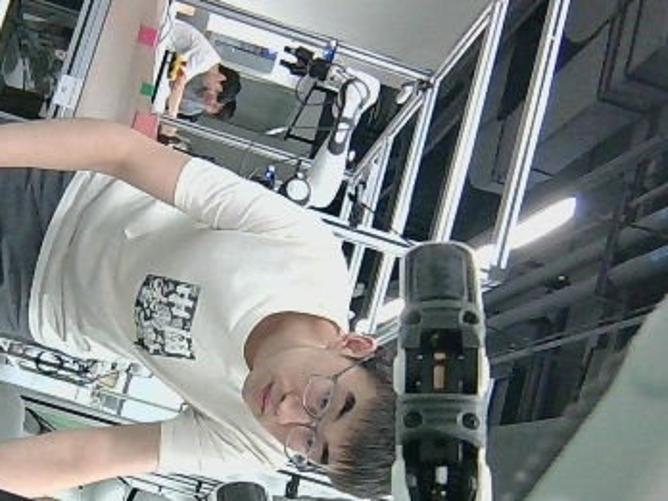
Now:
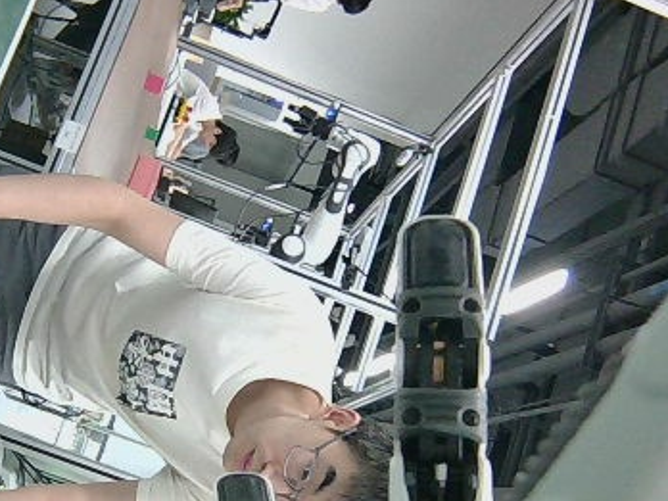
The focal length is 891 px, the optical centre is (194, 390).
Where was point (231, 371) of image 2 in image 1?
[246, 307]
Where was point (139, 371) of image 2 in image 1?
[155, 314]
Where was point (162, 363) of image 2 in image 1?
[177, 304]
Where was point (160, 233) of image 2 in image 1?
[167, 172]
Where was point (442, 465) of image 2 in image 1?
moved
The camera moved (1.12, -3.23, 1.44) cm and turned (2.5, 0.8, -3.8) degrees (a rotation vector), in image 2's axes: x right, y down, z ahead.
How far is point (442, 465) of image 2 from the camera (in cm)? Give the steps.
In image 1: it moved, so can't triangulate
Depth ≈ 18.8 cm
